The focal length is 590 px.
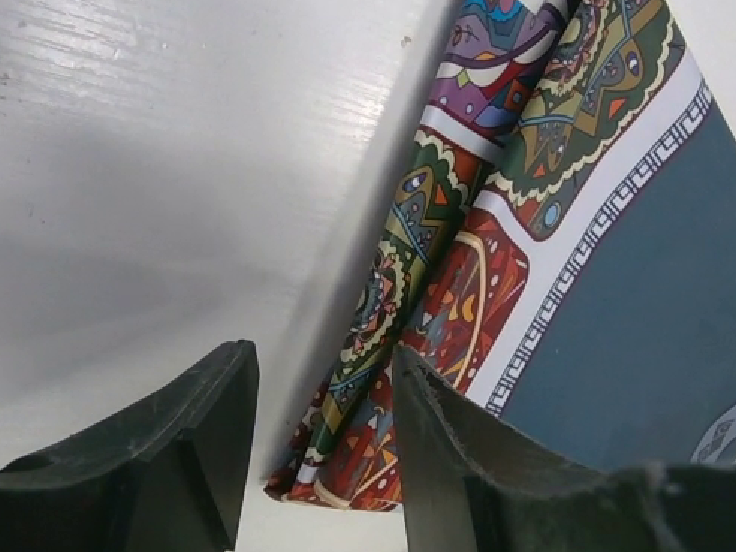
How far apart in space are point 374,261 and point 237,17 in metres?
0.08

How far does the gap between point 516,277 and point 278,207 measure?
3.79 inches

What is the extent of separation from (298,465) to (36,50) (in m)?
0.14

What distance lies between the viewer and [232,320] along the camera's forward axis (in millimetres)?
169

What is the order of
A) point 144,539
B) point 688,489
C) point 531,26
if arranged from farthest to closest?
point 531,26 > point 144,539 > point 688,489

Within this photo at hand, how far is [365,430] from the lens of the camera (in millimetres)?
181

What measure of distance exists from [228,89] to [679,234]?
21.9cm

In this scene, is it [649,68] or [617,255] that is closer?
[649,68]

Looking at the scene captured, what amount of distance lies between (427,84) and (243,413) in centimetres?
11.2

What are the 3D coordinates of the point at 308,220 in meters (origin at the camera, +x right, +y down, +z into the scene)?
(-0.018, -0.016, 0.172)

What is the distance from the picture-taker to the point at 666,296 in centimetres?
28.8

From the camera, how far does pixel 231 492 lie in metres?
0.11

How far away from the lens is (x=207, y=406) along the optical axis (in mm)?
96

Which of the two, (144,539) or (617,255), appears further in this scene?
(617,255)

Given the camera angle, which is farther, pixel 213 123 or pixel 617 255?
pixel 617 255

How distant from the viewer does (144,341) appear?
0.16 metres

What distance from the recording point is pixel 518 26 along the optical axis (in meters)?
0.18

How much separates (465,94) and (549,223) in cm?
6.3

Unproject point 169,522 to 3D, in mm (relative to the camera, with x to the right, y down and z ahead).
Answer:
(-26, 32, 75)

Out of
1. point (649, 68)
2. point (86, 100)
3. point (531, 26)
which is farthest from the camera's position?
point (649, 68)

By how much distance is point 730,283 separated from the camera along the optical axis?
1.054 feet

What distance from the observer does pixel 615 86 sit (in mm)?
208

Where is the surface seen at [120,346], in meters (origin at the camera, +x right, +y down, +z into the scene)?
(-0.066, 0.019, 0.153)
